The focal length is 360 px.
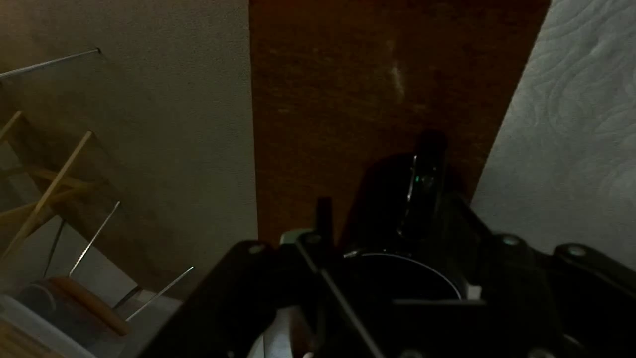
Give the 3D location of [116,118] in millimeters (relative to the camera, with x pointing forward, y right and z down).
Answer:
(1452, -814, -246)

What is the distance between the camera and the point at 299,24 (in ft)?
0.745

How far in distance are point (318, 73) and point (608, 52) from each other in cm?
16.0

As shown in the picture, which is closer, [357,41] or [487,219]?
[357,41]

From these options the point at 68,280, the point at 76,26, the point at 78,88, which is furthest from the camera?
the point at 68,280

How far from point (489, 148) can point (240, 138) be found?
1176mm

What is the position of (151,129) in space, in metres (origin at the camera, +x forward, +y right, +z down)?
(1.433, -0.664, -0.200)

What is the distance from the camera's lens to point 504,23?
194 mm

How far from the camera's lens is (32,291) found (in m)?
1.579

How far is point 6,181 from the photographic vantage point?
73.28 inches

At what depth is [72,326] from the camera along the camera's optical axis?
162.1 cm

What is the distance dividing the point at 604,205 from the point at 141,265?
7.628 feet

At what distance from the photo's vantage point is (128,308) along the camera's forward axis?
2.201m

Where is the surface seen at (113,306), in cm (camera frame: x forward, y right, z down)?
(216.7, -122.9, 75.0)

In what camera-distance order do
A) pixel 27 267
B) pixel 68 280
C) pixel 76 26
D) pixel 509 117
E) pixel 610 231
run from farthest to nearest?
pixel 27 267 > pixel 68 280 > pixel 76 26 > pixel 610 231 > pixel 509 117

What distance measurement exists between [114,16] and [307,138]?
3.985 feet

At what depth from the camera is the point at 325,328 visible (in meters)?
0.102

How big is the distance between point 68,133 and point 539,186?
185.1 cm

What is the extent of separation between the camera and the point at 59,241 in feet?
6.843

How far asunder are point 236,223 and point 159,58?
0.756 metres

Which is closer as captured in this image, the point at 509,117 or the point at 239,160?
the point at 509,117

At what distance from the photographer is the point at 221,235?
5.676 ft
